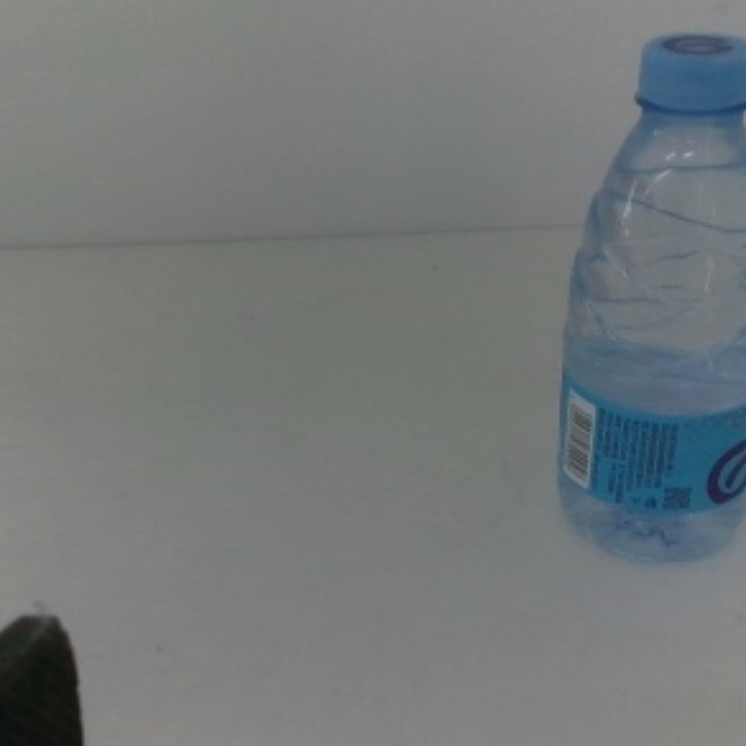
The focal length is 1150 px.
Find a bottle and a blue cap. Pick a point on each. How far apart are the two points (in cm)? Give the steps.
Bottle: pixel (673, 282), depth ≈ 34.0 cm
Blue cap: pixel (696, 77), depth ≈ 31.0 cm
Difference across the image ≈ 5.2 cm
Depth difference = 34.0 - 31.0 = 3.0 cm
Distance = sqrt(difference across the image^2 + depth difference^2) = sqrt(5.2^2 + 3.0^2) = 6.0 cm
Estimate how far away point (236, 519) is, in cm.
42.4
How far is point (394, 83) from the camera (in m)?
0.592
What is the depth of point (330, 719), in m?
0.338
